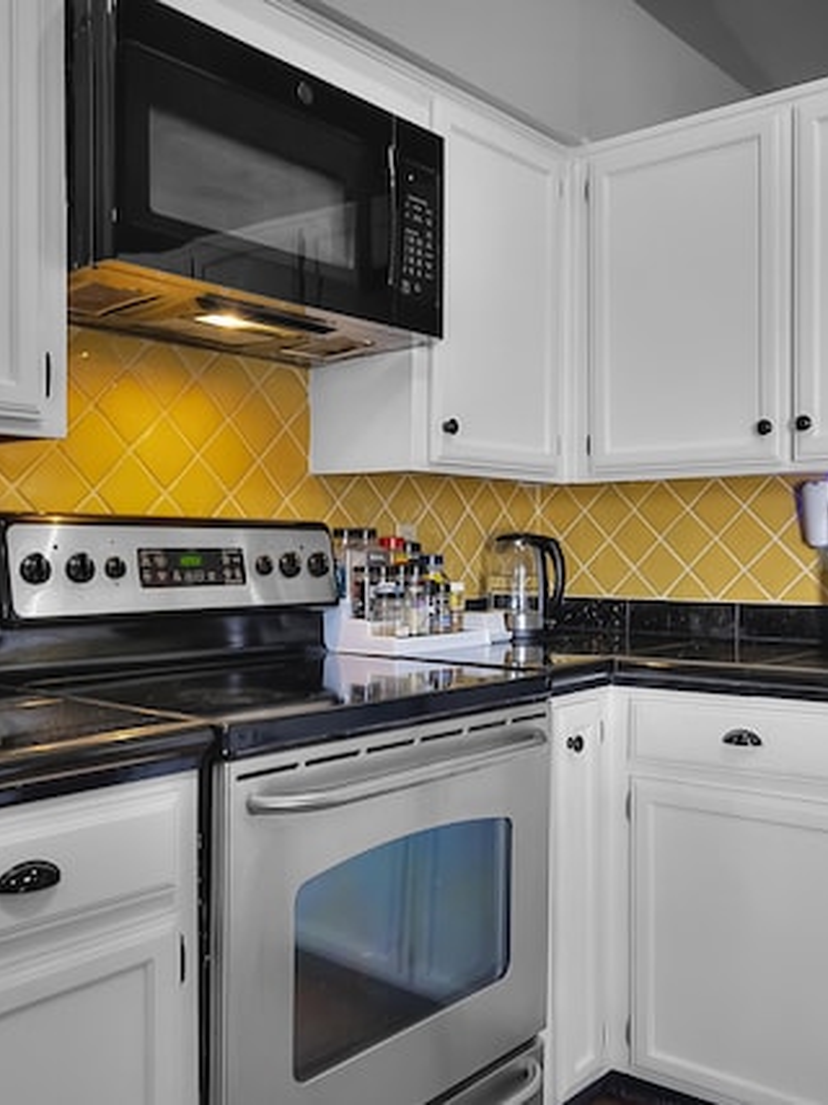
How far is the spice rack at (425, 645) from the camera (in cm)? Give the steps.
Endpoints: (324, 630), (509, 636)
Real size: about 38.8 cm
Apparent size = sqrt((509 - 324)^2 + (636 - 630)^2) = 185 px
Focal length: about 1070 px
Distance = focal length * real size / apparent size = 1070 * 38.8 / 185 = 224.4 cm
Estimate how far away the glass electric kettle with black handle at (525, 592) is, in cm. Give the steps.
Endpoints: (525, 531), (525, 639)
Real size: about 27.3 cm
Apparent size = 639 - 531 = 108 px
Distance = focal length * real size / apparent size = 1070 * 27.3 / 108 = 270.5 cm
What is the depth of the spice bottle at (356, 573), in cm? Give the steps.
Endpoints: (355, 526), (363, 619)
Real size: about 20.1 cm
Apparent size = sqrt((363 - 355)^2 + (619 - 526)^2) = 93 px
Distance = focal length * real size / apparent size = 1070 * 20.1 / 93 = 231.3 cm
